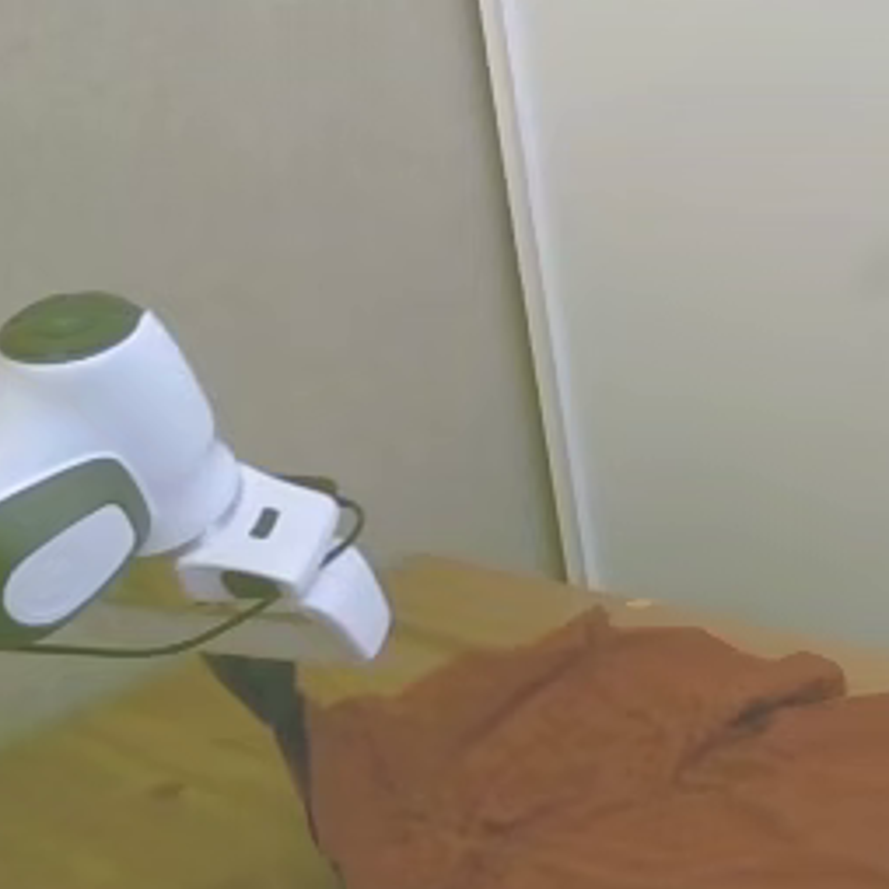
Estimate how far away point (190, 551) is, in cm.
74.9
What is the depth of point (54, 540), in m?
0.659
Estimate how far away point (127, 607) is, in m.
0.832
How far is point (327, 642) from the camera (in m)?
0.808
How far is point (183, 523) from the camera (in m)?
0.741
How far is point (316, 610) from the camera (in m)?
0.775
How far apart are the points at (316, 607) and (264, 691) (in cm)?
13.7
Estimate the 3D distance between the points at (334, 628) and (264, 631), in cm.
5.6
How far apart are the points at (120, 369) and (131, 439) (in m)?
0.038
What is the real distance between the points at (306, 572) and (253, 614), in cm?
7.2
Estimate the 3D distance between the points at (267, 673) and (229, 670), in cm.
2.7
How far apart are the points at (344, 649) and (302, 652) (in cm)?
3.1
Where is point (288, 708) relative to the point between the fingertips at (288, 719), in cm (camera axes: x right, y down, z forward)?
0.7, -1.3, -2.7
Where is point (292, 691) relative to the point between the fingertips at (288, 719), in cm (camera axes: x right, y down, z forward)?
0.9, -2.4, -2.6
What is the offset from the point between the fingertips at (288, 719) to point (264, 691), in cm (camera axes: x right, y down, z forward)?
-0.5, -2.7, -4.2
